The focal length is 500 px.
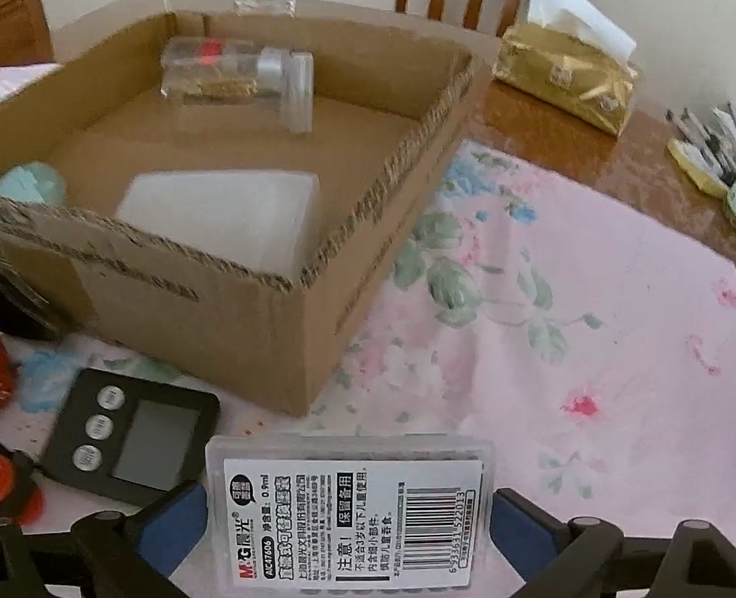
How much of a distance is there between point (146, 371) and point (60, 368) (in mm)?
45

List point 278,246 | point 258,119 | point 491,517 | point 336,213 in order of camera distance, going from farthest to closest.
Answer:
point 258,119, point 336,213, point 278,246, point 491,517

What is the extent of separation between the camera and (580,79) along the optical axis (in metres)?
0.387

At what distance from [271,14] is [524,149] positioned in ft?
0.690

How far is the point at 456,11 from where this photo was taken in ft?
3.401

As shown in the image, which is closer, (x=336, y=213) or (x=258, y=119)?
(x=336, y=213)

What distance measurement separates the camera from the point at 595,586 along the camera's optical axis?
6.5cm

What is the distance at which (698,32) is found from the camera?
2.825 ft

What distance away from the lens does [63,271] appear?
17.3 cm

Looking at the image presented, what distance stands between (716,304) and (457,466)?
25.7 centimetres

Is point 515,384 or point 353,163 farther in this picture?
point 353,163

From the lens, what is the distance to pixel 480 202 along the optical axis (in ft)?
0.983

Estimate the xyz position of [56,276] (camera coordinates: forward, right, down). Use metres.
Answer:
(0.177, -0.127, -0.014)

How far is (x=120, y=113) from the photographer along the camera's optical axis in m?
0.321

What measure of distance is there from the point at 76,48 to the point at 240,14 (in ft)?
0.960

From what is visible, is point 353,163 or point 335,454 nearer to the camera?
point 335,454

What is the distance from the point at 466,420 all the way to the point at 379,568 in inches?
3.48

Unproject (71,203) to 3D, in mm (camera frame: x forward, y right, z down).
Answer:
(250, -169, -62)

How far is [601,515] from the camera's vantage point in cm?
17.6

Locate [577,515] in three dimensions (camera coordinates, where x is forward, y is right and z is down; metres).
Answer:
(0.176, 0.087, 0.085)

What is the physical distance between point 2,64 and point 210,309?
595 mm

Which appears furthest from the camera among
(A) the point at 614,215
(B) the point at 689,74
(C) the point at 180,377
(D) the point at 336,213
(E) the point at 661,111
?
(B) the point at 689,74

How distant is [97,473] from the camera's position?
0.527 ft
